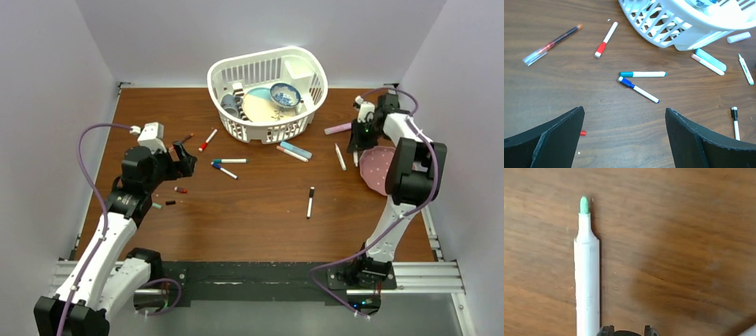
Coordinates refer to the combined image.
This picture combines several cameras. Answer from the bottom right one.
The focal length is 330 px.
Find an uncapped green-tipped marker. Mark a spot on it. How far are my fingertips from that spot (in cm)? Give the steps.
Where the fingertips would meet: at (630, 333), depth ≈ 14.9 cm
Uncapped green-tipped marker: at (586, 276), depth ≈ 16.7 cm
Forward = object depth - fingertip depth = 16.7 - 14.9 = 1.8 cm
Right of the fingertips ≈ -2.2 cm
Down from the fingertips ≈ -2.7 cm
Distance = √(forward² + right² + down²) = √(1.8² + (-2.2)² + (-2.7)²) = 3.9 cm
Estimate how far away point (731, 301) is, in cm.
16.3
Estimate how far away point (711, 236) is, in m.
0.152
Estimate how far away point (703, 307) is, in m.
0.167
